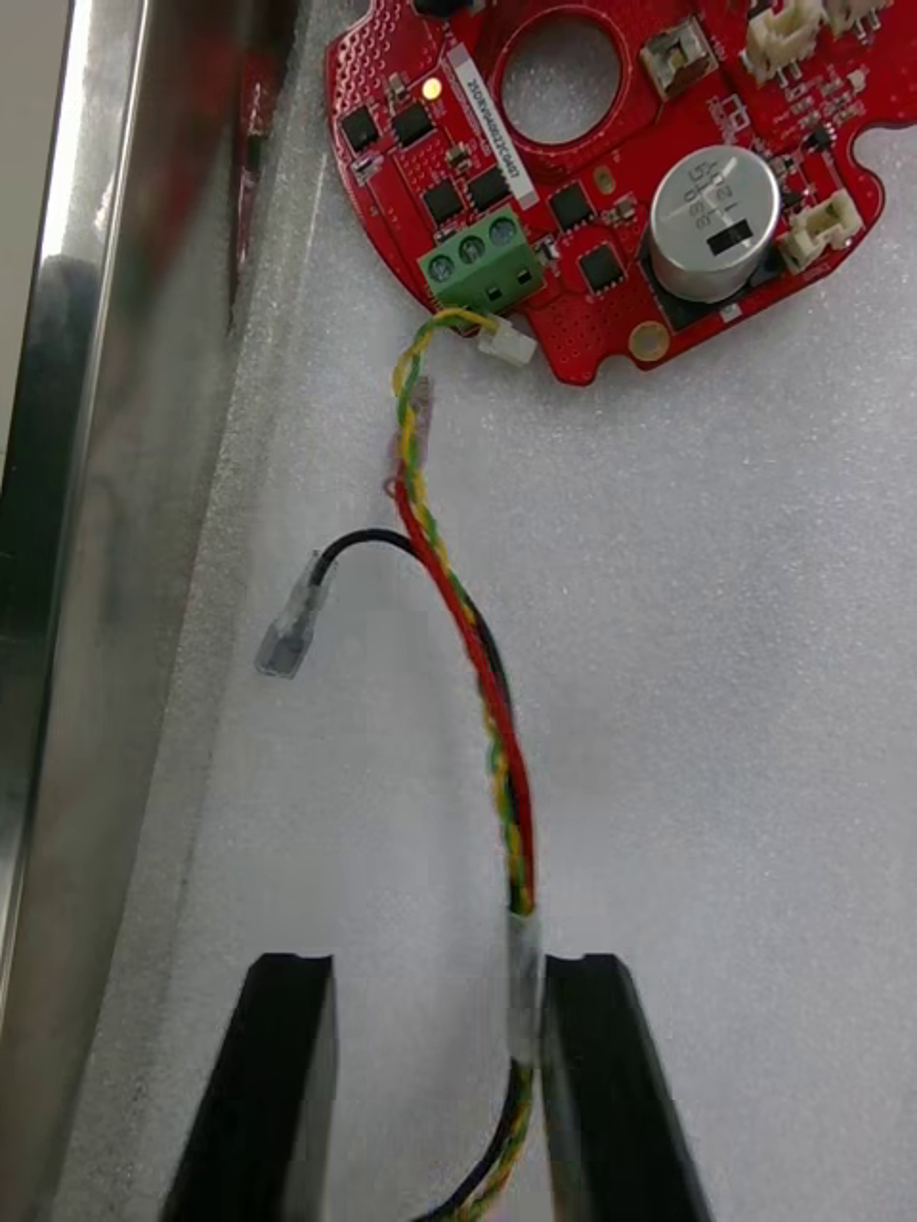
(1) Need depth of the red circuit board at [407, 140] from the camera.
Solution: 12.1cm
